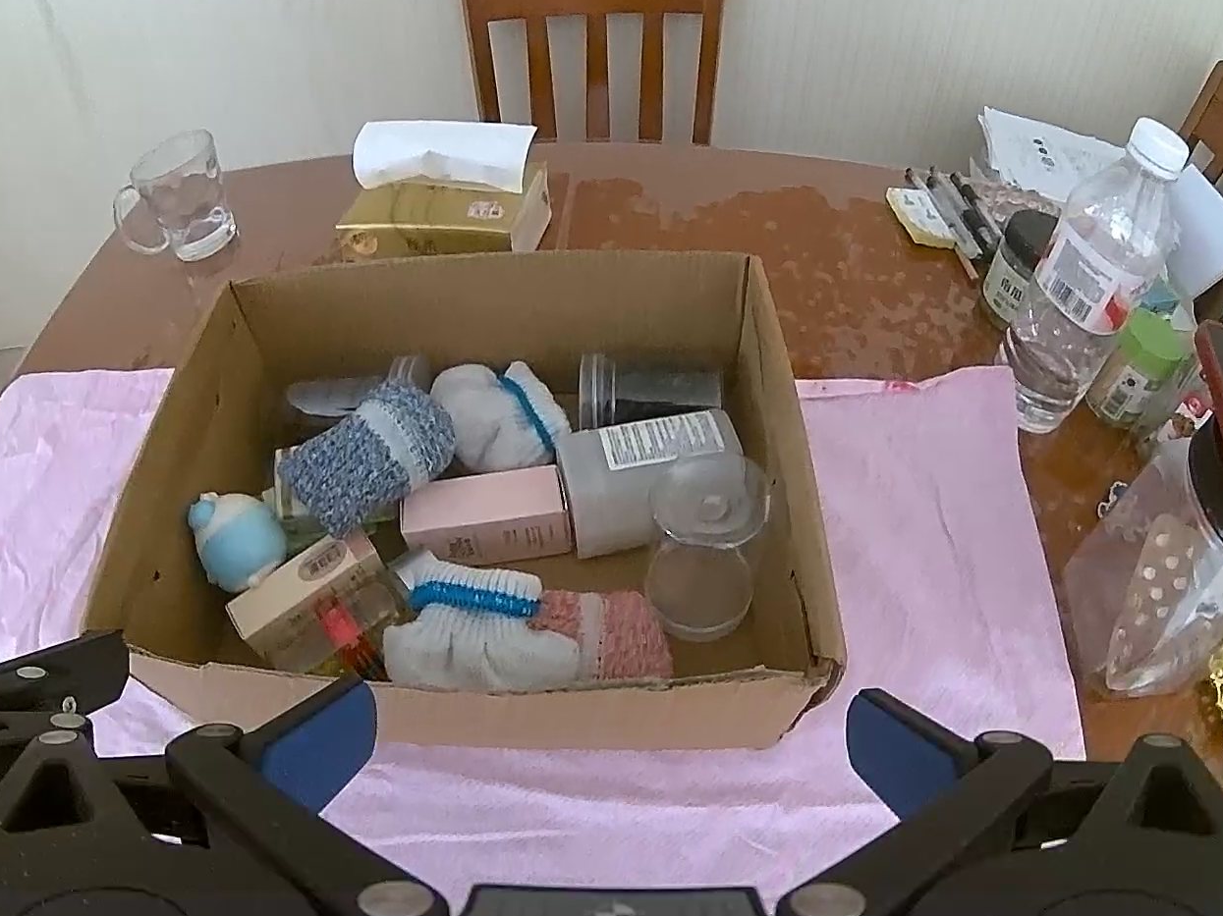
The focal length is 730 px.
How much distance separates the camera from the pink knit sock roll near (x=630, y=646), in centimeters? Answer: Approx. 31.5 centimeters.
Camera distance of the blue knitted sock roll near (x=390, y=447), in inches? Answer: Approx. 12.8 inches.
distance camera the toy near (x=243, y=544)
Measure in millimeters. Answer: Approx. 314 millimeters.
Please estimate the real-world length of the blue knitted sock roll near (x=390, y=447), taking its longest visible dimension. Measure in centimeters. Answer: Approx. 7.9 centimeters.
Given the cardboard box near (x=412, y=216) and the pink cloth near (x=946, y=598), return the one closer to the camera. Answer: The pink cloth.
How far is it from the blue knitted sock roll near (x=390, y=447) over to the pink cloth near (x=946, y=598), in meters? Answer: Approx. 0.291 meters.
